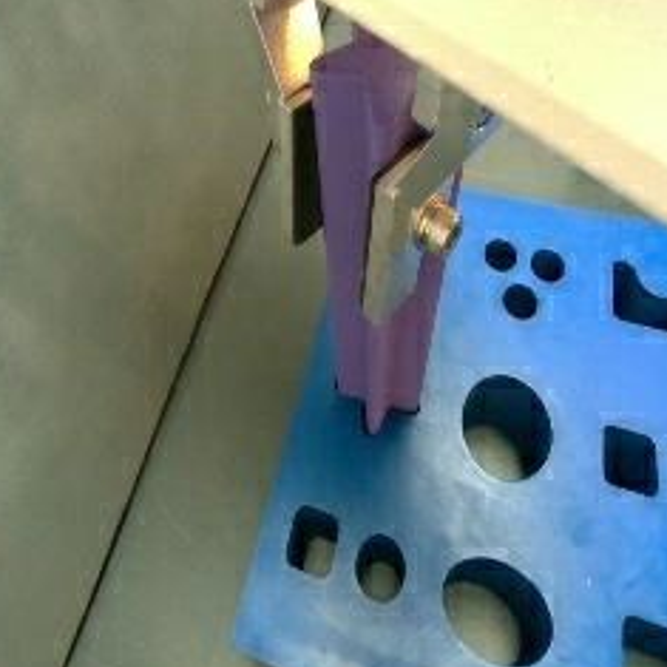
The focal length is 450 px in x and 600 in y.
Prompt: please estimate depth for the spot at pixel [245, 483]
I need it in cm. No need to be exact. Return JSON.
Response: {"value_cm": 27}

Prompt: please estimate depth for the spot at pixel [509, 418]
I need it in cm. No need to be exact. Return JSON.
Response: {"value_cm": 25}

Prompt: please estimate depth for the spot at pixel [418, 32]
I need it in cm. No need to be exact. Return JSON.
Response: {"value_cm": 8}

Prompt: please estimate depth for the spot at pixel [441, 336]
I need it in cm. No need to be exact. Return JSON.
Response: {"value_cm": 25}

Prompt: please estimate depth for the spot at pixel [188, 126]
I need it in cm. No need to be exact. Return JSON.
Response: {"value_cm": 33}

